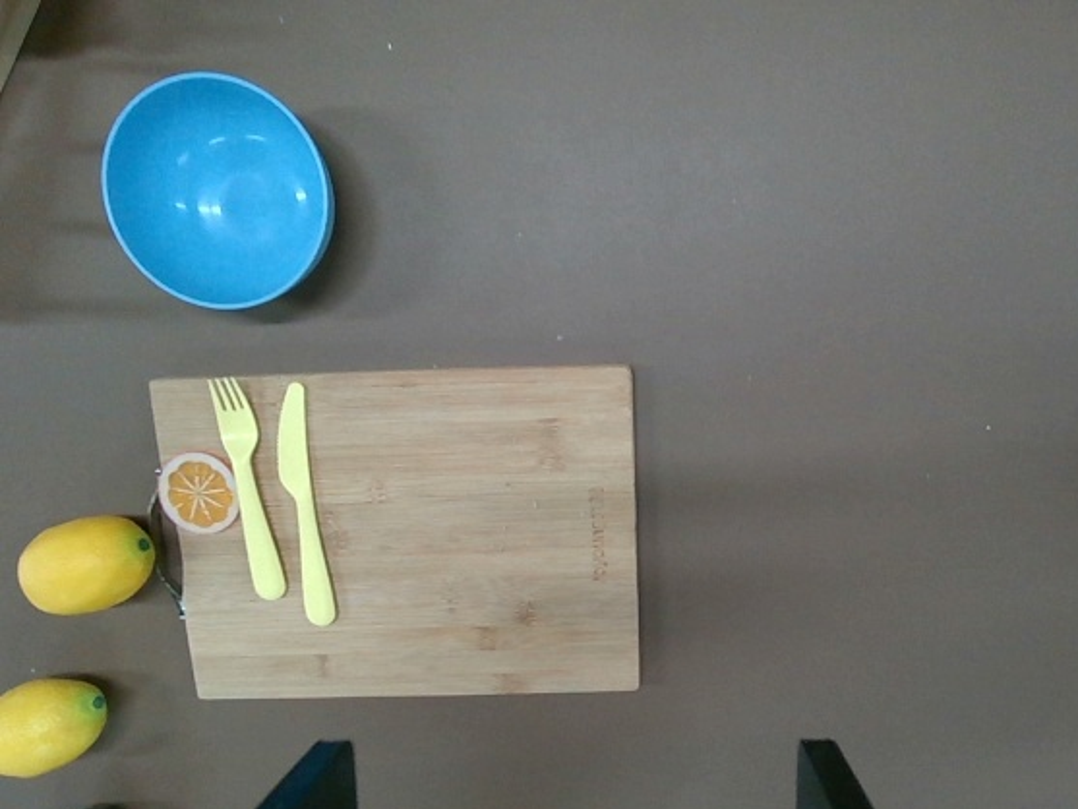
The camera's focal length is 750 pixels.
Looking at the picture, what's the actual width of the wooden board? 23.9 cm.
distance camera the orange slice 52.2 cm.
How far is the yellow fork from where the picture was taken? 52.0 cm.
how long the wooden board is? 35.1 cm.
